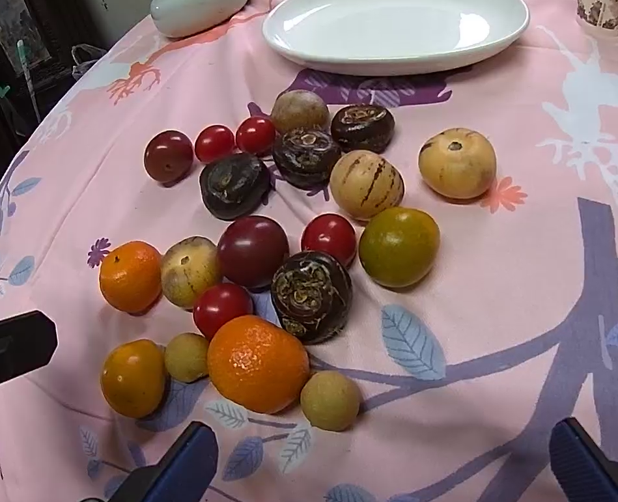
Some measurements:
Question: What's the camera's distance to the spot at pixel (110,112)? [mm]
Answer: Close to 407 mm.

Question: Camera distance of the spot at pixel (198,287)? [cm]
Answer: The camera is 21.4 cm from the spot at pixel (198,287).

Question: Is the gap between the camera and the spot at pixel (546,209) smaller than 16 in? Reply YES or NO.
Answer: YES.

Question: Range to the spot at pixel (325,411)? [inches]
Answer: That's 6.3 in.

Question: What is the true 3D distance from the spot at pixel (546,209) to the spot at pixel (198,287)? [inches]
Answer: About 8.0 in, straight-line.

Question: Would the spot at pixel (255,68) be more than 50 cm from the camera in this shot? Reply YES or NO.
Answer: NO.

